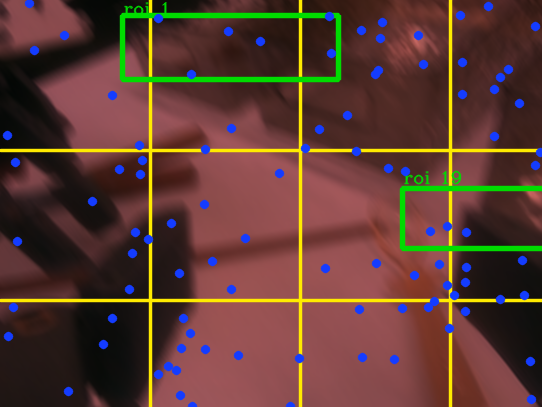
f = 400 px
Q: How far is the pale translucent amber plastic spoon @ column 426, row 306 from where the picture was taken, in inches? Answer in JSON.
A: {"answer_in": 7.1}
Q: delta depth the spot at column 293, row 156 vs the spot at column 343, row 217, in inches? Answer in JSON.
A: {"answer_in": 2.2}
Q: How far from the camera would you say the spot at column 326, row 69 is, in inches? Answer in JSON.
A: {"answer_in": 9.7}
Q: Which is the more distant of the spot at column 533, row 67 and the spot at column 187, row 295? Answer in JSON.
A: {"answer": "spot at column 533, row 67"}
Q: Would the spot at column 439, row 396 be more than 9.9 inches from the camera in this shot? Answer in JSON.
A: {"answer": false}
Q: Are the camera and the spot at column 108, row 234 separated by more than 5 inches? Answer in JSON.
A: {"answer": true}
